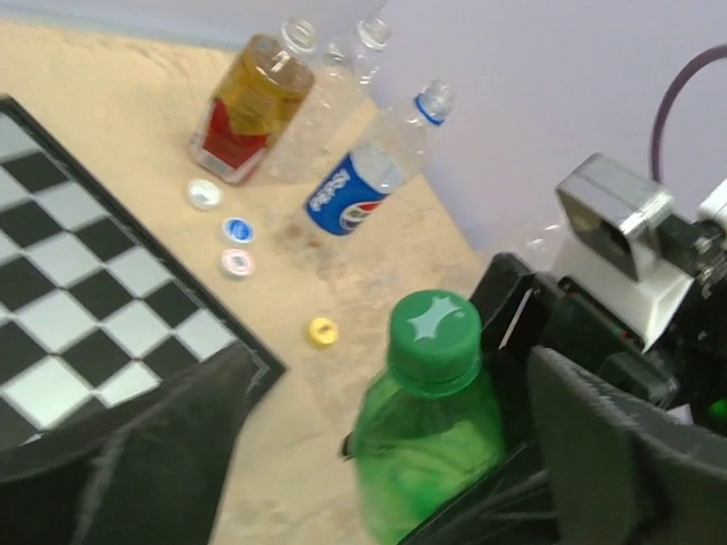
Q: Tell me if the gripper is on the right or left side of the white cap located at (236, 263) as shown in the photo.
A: right
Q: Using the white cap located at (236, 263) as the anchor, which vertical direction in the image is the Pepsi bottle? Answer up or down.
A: up
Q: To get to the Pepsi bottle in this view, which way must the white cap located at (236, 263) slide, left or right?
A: right
